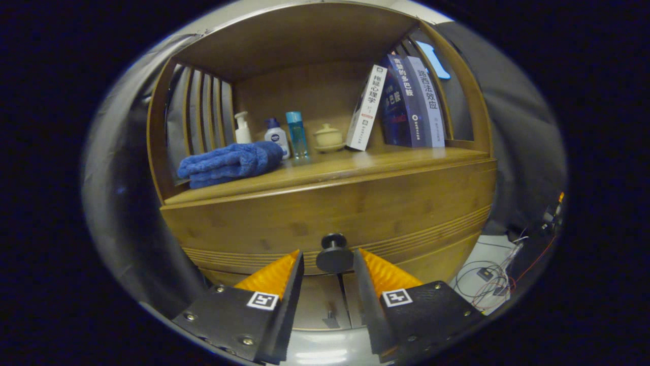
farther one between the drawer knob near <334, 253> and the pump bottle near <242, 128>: The pump bottle
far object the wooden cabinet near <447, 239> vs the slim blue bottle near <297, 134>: The slim blue bottle
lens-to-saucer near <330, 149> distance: 397 millimetres
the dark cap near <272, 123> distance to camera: 410 millimetres
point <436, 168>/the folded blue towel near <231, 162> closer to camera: Point <436, 168>
